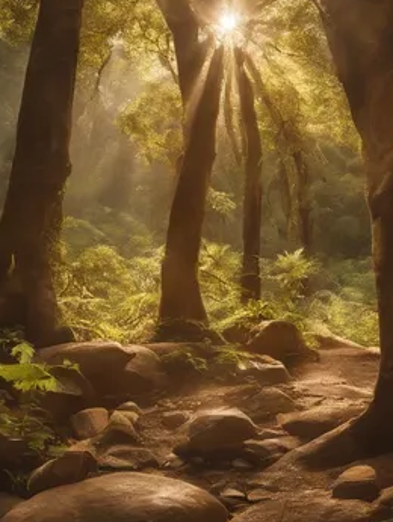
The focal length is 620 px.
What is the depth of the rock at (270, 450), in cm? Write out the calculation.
Endpoints: (241, 453), (293, 448)
Actual size ≈ 36.4 cm
Size in pixels = √((293 − 241)² + (453 − 448)²) = 52 px
Distance = focal length × actual size ÷ size in pixels = 620 × 36.4 ÷ 52 = 434.0 cm
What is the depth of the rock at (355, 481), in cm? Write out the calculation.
Endpoints: (331, 488), (380, 488)
Actual size ≈ 27.6 cm
Size in pixels = 380 − 331 = 49 px
Distance = focal length × actual size ÷ size in pixels = 620 × 27.6 ÷ 49 = 349.2 cm
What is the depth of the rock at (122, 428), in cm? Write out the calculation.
Endpoints: (98, 439), (141, 439)
Actual size ≈ 31.9 cm
Size in pixels = 141 − 98 = 43 px
Distance = focal length × actual size ÷ size in pixels = 620 × 31.9 ÷ 43 = 460.0 cm
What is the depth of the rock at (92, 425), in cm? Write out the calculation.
Endpoints: (70, 423), (108, 423)
Actual size ≈ 29.5 cm
Size in pixels = 108 − 70 = 38 px
Distance = focal length × actual size ÷ size in pixels = 620 × 29.5 ÷ 38 = 481.3 cm
